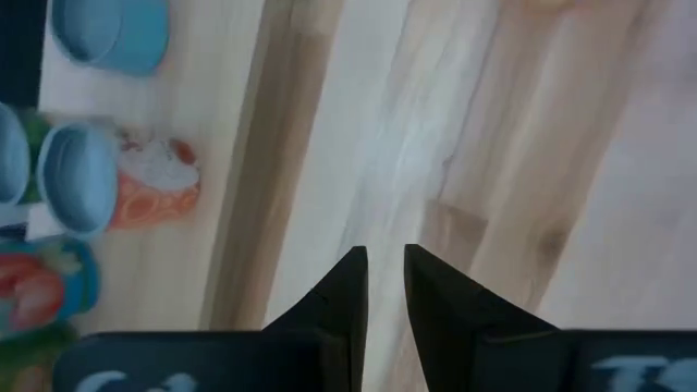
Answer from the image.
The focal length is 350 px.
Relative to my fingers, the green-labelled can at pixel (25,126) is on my left.
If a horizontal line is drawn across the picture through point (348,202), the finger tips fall below it.
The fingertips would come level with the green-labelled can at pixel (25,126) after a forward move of 10.9 cm.
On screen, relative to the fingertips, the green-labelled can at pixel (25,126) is higher.
